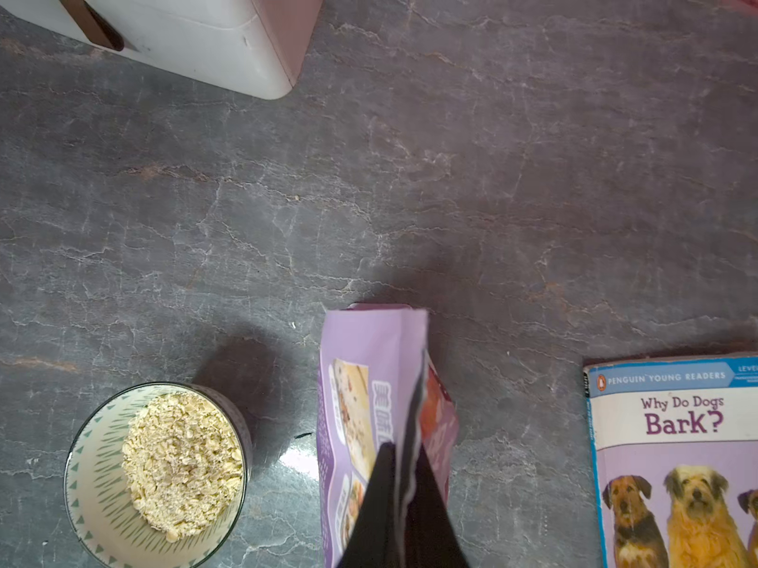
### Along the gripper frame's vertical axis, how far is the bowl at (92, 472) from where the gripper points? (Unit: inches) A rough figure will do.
Down by 5 in

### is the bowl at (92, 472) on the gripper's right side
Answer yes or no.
No

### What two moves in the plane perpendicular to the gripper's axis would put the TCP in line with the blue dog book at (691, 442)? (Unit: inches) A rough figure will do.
Right by 9 in, down by 6 in

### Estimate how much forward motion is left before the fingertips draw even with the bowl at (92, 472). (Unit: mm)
74 mm

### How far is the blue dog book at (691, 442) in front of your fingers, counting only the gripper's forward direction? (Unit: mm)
118 mm

